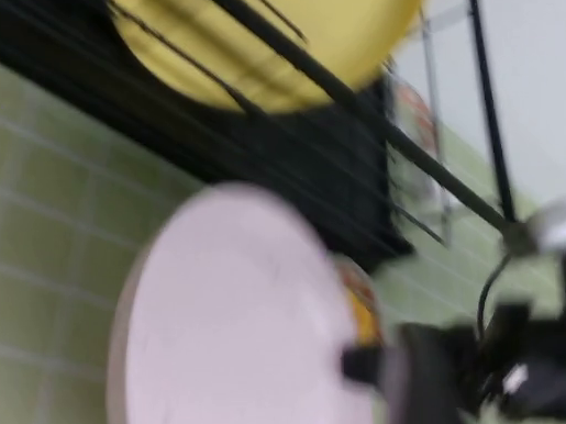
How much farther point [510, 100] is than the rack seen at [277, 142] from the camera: 316 mm.
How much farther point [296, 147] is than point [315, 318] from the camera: 161 mm.
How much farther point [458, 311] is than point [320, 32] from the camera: 294 mm.
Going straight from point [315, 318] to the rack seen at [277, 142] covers 183 mm.
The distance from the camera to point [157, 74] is 430 mm.
